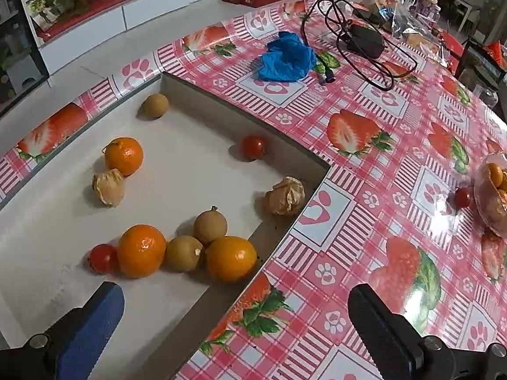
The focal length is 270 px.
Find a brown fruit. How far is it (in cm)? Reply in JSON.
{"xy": [210, 224], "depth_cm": 19.2}
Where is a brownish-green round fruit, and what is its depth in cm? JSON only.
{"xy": [183, 252], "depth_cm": 18.1}
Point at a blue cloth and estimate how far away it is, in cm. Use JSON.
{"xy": [288, 60], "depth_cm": 33.4}
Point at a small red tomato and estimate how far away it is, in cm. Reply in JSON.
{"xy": [103, 256], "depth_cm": 17.8}
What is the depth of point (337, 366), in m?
0.17
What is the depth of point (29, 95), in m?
1.05
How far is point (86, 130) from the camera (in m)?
0.23
